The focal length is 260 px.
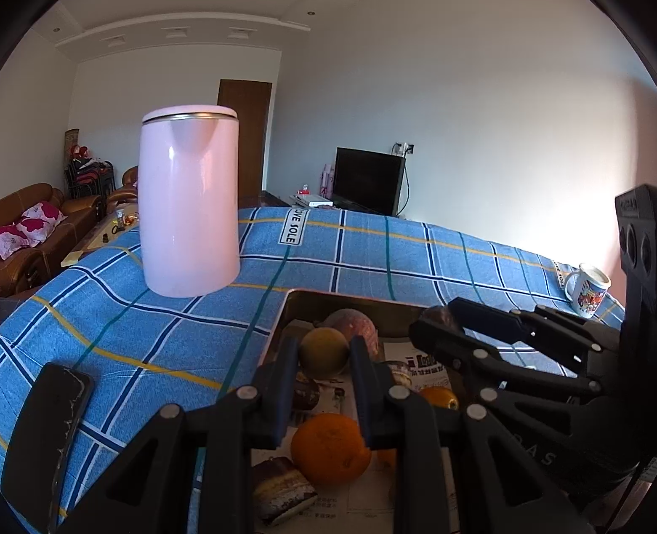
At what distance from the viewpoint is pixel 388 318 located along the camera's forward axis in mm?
239

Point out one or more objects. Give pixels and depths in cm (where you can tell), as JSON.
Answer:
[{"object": "dark phone", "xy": [49, 437]}, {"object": "printed mug", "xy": [589, 293]}, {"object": "tall pink kettle", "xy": [189, 201], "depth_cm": 23.6}, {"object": "cake slice", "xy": [282, 492], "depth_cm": 8.5}, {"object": "yellow-green round fruit", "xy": [324, 351], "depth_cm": 11.5}, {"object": "pink-rimmed tray", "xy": [288, 311]}]

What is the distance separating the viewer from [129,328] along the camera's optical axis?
0.201m

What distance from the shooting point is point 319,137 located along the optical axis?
2.633 m

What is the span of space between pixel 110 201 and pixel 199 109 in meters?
3.302

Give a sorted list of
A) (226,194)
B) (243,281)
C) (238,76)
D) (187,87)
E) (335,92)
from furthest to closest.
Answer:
(238,76) > (187,87) > (335,92) > (243,281) > (226,194)

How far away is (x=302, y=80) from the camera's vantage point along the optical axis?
9.203ft

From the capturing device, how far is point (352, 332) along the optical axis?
0.189m

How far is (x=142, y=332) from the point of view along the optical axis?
0.199 m

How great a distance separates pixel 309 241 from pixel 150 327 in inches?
10.45

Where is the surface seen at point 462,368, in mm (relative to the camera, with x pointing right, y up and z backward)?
(63, -46, -101)

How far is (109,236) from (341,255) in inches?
63.52

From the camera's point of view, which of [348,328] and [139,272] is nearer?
[348,328]

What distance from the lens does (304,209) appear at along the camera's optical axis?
0.451m

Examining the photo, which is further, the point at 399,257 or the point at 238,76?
the point at 238,76

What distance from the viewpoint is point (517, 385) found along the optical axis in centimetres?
7.3

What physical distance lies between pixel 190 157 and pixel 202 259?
0.116 meters

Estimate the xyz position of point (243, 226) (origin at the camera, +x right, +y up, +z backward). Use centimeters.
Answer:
(-14.5, 7.0, -42.0)
